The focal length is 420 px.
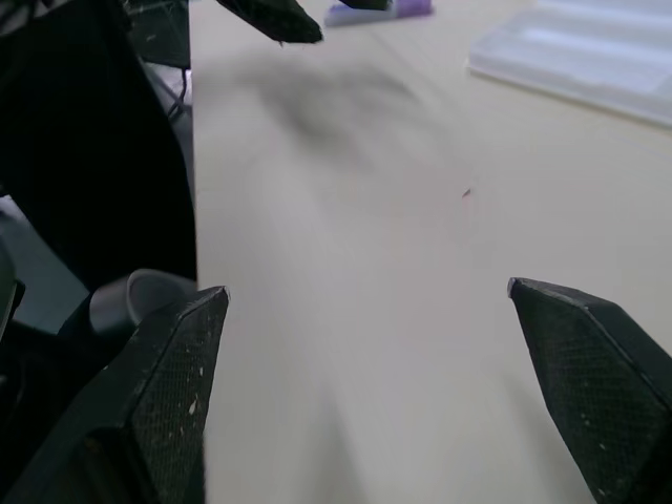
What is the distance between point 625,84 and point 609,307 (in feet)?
0.868

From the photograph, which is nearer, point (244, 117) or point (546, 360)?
point (546, 360)

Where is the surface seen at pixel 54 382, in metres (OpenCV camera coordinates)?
(-0.204, 0.096, 0.300)

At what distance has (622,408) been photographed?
0.063 m

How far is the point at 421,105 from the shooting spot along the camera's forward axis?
290 mm

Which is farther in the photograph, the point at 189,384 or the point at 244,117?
the point at 244,117

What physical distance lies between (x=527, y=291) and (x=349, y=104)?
250mm

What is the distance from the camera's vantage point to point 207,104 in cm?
35.6

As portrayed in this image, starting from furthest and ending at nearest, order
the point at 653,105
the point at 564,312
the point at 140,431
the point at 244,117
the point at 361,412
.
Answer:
1. the point at 244,117
2. the point at 653,105
3. the point at 361,412
4. the point at 564,312
5. the point at 140,431

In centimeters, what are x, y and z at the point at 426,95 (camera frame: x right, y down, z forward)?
(6.9, -11.3, 29.7)

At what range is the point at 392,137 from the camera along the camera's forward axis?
0.275 meters

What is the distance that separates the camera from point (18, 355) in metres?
0.288

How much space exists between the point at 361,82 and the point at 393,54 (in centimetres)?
4.6

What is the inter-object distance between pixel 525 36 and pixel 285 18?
195 mm

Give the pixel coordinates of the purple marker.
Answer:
(377, 16)

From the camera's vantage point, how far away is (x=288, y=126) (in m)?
0.309

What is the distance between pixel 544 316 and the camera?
0.087m

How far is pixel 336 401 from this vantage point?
0.558 ft
